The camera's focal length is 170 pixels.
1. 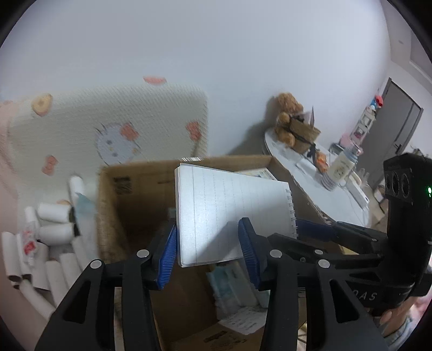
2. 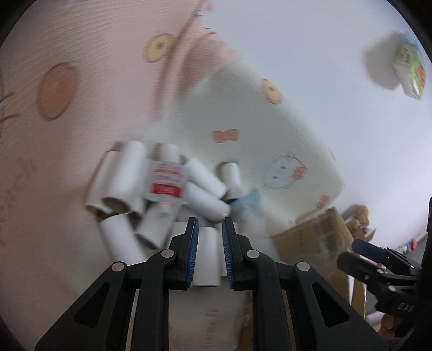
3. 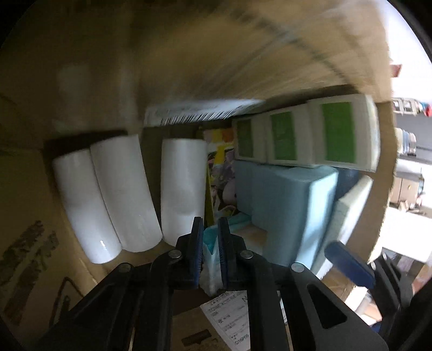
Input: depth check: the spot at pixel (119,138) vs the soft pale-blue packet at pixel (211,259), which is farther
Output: the soft pale-blue packet at pixel (211,259)
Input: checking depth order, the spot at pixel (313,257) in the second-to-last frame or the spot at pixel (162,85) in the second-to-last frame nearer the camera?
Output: the spot at pixel (313,257) in the second-to-last frame
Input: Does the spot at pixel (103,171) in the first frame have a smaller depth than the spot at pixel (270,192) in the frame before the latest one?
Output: yep
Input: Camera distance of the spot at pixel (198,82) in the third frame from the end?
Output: approximately 45.5 centimetres
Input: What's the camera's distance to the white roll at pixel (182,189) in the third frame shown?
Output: approximately 14.5 centimetres
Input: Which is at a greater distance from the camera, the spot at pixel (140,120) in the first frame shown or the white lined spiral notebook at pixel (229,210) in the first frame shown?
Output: the spot at pixel (140,120) in the first frame shown
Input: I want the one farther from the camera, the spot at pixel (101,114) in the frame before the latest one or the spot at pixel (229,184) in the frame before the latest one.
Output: the spot at pixel (229,184) in the frame before the latest one
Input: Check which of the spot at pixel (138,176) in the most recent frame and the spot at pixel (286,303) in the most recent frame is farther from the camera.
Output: the spot at pixel (138,176) in the most recent frame
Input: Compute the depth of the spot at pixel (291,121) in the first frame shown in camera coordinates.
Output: approximately 63.2 centimetres
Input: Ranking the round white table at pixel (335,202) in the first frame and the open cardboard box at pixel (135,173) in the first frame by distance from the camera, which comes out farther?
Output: the round white table
